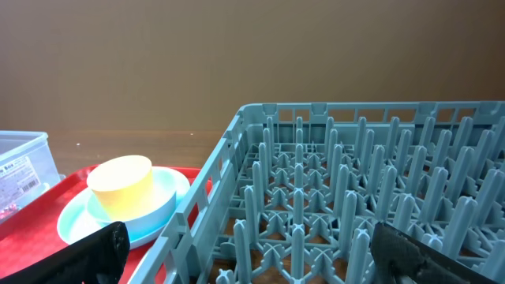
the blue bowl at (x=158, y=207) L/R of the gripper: Left.
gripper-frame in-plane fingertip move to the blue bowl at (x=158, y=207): Left by 11 cm, then down by 14 cm.
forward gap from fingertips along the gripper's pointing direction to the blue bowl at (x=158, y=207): 18 cm.
